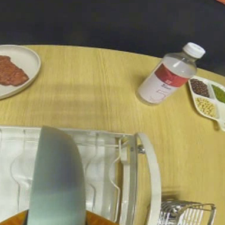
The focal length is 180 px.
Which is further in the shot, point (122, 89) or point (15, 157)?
point (122, 89)

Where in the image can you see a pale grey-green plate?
(53, 204)

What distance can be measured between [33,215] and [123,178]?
0.773ft

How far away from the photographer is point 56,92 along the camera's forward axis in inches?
13.86

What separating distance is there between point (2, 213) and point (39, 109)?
20.5 cm

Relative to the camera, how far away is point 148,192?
315 millimetres

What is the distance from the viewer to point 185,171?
36.4cm

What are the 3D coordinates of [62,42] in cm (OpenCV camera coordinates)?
(-11.9, -19.9, 46.1)

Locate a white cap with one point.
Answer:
[194,50]

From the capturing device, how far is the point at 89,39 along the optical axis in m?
0.473

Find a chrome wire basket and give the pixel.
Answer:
(185,219)

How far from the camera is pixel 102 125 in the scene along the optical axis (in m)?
0.347

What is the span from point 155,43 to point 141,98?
0.220 m

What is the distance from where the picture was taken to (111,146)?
0.316 metres

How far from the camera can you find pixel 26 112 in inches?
12.29

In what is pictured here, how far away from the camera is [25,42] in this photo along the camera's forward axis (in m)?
0.436

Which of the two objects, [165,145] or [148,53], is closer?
[165,145]

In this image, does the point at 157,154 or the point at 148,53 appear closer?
the point at 157,154

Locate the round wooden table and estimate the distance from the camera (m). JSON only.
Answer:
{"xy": [97, 93], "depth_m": 0.378}

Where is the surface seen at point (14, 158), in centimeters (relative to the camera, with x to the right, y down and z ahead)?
(-16.5, 7.3, 26.3)

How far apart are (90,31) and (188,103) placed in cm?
30.4
